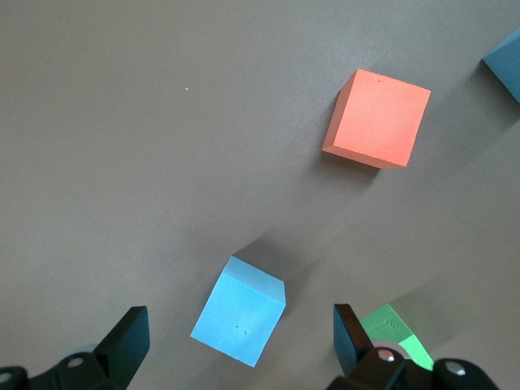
**Question:** Which half of the photo should I crop off to remove the orange block near <379, 109>, right or left?
**Answer:** right

**Question:** If this photo were mirrored top-to-bottom, would the blue block near <244, 306> appear on the left or right of the orange block near <379, 109>?
**Answer:** left

